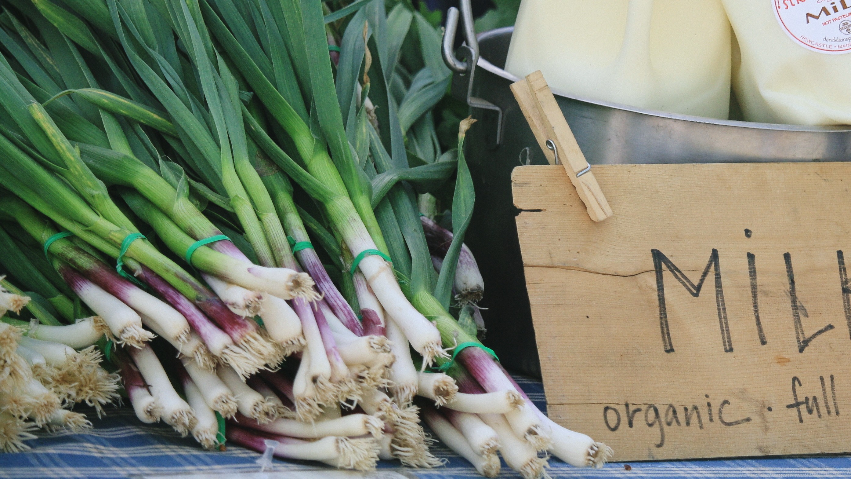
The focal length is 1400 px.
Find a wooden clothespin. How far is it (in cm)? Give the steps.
Location: (559, 141)
Edge pixels: (522, 79), (604, 219)
Size in the image = √((604 - 522)² + (219 - 79)²) = 162 px
True size ≈ 7.7 cm
Distance = focal length · true size / size in the image = 1400 · 7.7 / 162 = 66.5 cm
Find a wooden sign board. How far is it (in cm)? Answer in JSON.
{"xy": [773, 322], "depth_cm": 67.8}
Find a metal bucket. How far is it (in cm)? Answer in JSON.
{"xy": [609, 117], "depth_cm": 66.9}
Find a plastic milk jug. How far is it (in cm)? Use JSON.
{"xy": [820, 4], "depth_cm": 68.0}
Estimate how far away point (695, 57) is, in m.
0.698
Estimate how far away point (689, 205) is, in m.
0.678
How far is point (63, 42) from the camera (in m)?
0.674
